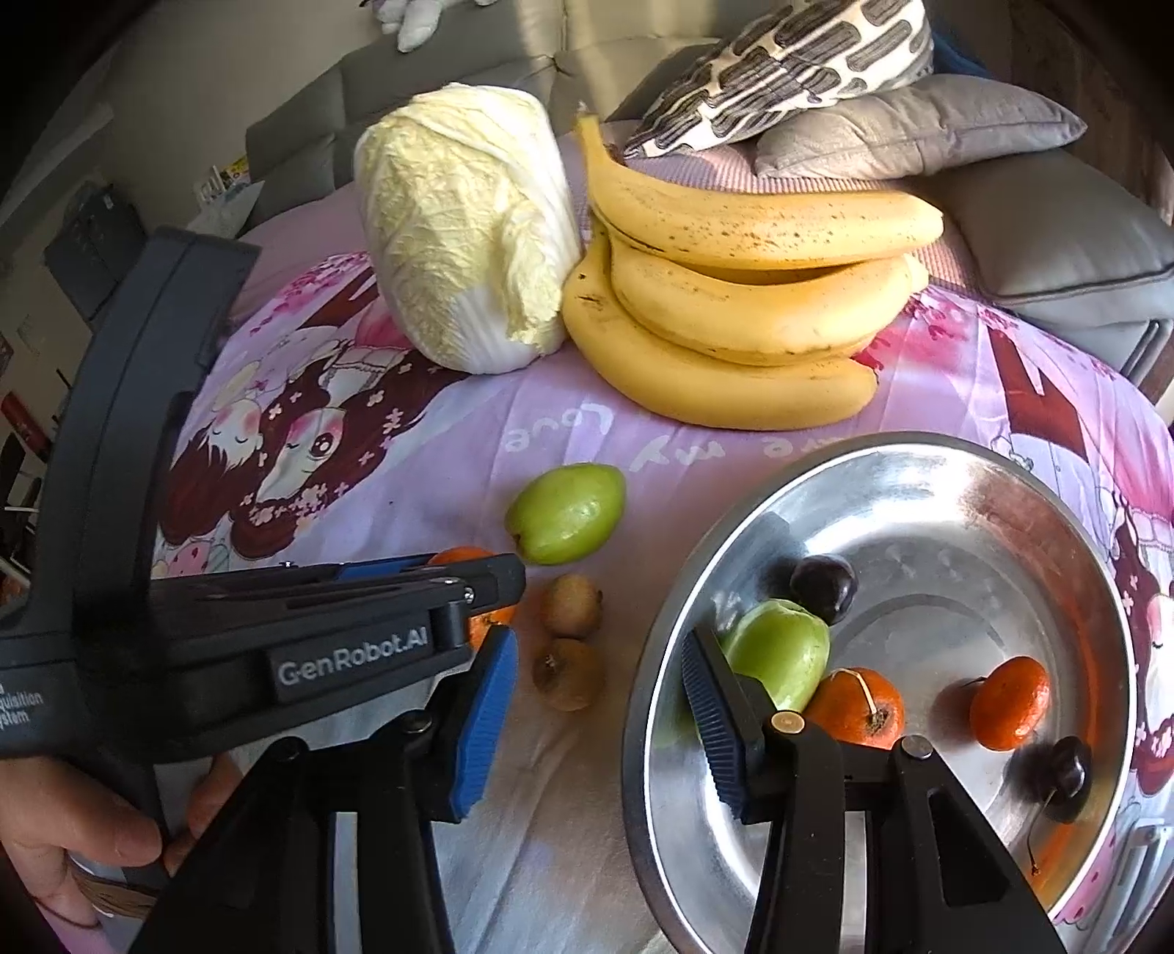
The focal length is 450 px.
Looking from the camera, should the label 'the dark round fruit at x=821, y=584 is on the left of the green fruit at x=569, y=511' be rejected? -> yes
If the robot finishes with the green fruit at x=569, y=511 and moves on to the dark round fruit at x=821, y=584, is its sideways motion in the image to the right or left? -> right
